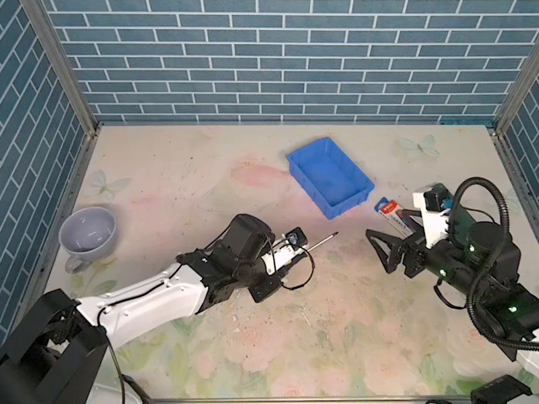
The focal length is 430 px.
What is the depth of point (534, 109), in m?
1.13
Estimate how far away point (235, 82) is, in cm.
115.9
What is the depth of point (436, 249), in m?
0.68
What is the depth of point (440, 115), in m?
1.26
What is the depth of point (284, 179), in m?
1.11
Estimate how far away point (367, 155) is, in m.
1.17
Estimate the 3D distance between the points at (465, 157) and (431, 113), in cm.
16.4
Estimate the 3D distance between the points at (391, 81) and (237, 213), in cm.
53.6
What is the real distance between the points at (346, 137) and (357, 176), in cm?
17.4
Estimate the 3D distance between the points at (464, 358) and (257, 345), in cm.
40.8
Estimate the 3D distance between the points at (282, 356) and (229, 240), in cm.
31.0
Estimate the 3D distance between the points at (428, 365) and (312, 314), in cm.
24.0
